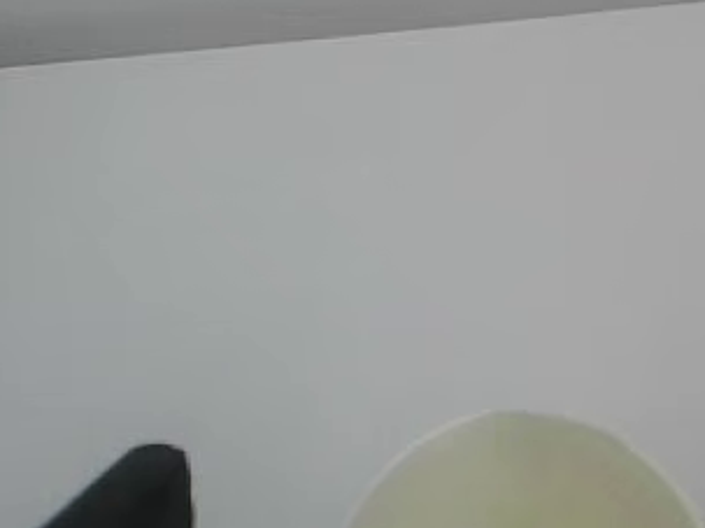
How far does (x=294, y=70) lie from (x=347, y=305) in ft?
0.419

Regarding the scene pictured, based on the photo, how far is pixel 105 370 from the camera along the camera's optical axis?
346 mm

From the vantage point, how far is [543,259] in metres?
0.360

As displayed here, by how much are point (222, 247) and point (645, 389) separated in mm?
144

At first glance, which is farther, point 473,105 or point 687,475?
point 473,105

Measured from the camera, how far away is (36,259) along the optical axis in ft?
1.257

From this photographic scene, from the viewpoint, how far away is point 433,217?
378 mm

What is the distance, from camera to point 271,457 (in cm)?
31.7

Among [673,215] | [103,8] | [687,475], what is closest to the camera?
[687,475]

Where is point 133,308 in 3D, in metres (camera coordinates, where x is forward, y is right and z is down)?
(0.363, -0.067, 0.014)

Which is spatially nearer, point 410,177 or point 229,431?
point 229,431

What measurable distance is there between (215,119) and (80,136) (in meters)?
0.049

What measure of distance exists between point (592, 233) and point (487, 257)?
0.036 metres

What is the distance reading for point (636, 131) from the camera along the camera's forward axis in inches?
15.77

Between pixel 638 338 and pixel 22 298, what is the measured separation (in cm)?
19.2

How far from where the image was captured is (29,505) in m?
0.315

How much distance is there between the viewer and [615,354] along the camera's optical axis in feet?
1.081

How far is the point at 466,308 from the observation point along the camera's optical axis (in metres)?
0.349

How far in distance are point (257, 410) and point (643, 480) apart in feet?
0.490

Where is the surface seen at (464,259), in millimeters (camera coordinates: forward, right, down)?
(363, 36, -1)

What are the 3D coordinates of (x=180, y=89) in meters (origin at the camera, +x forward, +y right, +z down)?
(0.442, -0.065, -0.067)

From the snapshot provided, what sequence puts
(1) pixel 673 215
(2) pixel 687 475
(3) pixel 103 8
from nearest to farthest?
(2) pixel 687 475
(1) pixel 673 215
(3) pixel 103 8

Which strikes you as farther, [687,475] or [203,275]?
[203,275]
